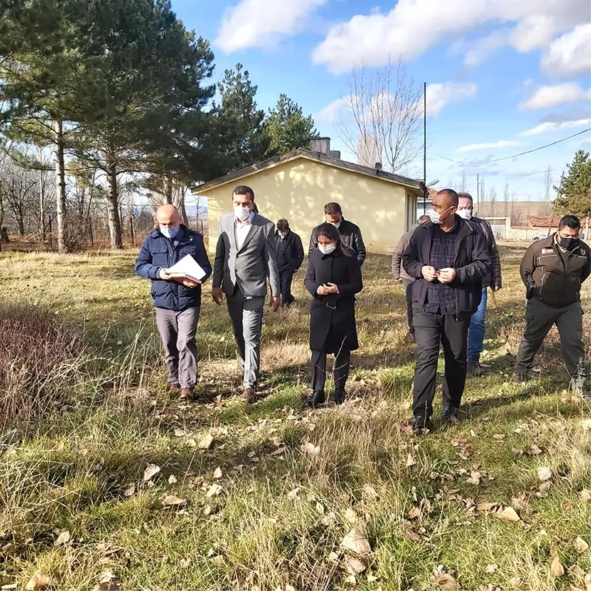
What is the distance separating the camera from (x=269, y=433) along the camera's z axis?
3918 millimetres

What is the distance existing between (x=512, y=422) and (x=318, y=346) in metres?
1.79

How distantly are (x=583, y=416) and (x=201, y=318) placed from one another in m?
5.62

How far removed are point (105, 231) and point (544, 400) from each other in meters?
30.5

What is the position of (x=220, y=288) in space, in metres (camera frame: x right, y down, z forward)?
(-0.76, -0.07, 4.79)

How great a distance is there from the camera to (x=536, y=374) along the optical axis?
526 centimetres

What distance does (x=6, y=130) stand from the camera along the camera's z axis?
49.1 feet

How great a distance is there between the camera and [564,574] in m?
2.31

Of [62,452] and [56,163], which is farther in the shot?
[56,163]

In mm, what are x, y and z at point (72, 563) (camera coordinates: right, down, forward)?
(-1142, 1369, 2420)

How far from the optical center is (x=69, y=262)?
16453mm

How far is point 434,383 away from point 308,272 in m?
1.50

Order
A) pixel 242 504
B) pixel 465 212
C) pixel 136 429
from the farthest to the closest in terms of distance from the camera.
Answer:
pixel 465 212 → pixel 136 429 → pixel 242 504

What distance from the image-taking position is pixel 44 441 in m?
3.50

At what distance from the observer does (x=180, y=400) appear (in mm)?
4621

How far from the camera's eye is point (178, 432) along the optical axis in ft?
13.1

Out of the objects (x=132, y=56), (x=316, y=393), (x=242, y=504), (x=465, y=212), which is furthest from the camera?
(x=132, y=56)

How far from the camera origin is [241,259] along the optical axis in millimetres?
4613

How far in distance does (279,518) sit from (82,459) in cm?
150

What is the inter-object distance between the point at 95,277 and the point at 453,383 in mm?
11680

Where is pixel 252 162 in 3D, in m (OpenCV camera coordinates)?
(-2.15, -6.74, 23.92)

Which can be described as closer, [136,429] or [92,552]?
[92,552]

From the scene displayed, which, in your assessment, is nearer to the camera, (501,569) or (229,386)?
(501,569)
